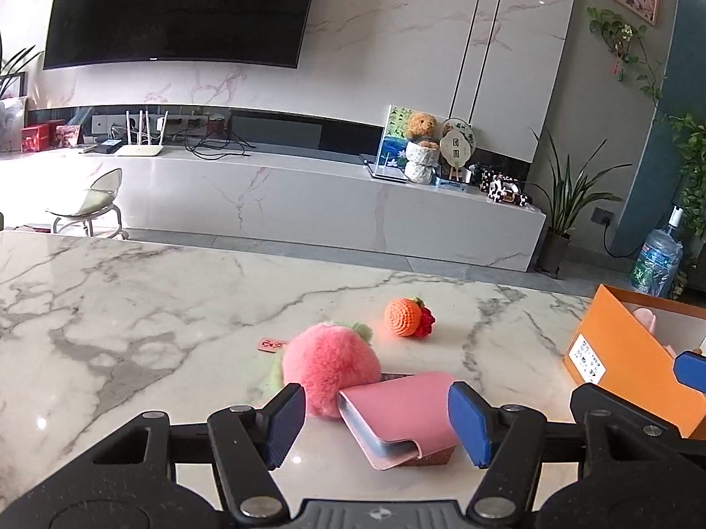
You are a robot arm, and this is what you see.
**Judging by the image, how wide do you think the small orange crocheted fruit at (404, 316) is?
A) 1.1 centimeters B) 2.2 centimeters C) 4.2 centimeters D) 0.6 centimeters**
C)

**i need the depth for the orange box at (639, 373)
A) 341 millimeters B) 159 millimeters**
A)

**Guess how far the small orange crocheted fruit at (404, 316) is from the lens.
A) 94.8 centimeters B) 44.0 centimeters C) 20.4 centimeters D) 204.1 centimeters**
B)

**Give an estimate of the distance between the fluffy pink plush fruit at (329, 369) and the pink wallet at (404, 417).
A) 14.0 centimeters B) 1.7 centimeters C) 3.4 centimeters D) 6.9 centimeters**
D)

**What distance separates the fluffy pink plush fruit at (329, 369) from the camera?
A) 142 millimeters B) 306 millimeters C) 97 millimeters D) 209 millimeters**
B)

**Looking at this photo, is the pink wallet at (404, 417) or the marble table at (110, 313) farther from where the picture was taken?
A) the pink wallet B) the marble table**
B)

